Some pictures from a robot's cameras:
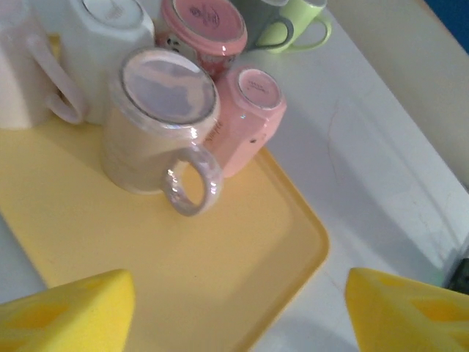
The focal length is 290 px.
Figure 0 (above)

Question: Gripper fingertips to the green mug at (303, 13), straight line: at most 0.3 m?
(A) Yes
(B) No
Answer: (B) No

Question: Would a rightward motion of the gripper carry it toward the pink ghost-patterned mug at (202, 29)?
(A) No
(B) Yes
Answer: (A) No

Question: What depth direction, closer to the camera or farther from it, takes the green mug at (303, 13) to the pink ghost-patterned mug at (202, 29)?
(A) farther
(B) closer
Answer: (B) closer

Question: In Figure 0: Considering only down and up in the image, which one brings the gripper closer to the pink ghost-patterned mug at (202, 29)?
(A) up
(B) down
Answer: (A) up

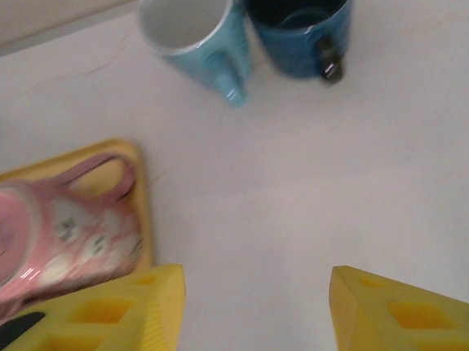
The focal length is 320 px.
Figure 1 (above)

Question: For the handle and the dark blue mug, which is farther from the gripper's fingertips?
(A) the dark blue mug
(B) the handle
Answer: (A) the dark blue mug

